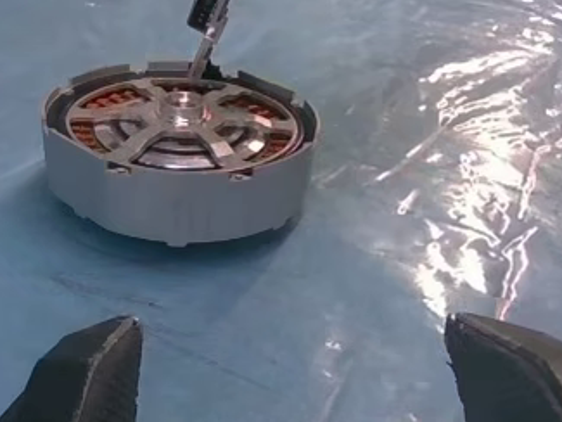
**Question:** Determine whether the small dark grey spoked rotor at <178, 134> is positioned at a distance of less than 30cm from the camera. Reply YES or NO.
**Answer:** YES

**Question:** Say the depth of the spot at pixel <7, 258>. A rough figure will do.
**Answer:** The spot at pixel <7, 258> has a depth from the camera of 20cm.

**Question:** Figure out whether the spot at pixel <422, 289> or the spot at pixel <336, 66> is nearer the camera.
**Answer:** The spot at pixel <336, 66> and the spot at pixel <422, 289> differ in depth, and the closer of them is the spot at pixel <422, 289>.

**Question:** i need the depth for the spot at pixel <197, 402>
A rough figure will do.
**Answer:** From the lens, the spot at pixel <197, 402> is about 16cm away.

